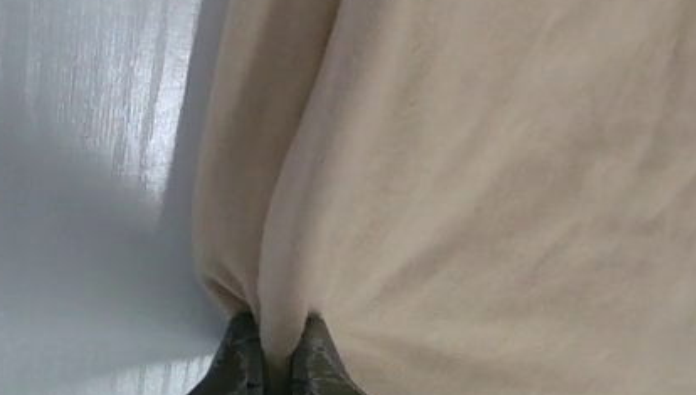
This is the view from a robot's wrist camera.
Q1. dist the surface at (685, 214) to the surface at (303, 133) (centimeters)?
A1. Around 12.4 cm.

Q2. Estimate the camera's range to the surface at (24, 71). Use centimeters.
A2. The surface at (24, 71) sits about 11.2 cm away.

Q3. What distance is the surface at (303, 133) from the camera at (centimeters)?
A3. The surface at (303, 133) sits about 13.6 cm away.

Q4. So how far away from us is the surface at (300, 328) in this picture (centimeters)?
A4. The camera is 13.3 cm from the surface at (300, 328).

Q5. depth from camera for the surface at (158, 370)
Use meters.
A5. It's about 0.142 m away.

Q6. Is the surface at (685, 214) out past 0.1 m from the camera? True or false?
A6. True

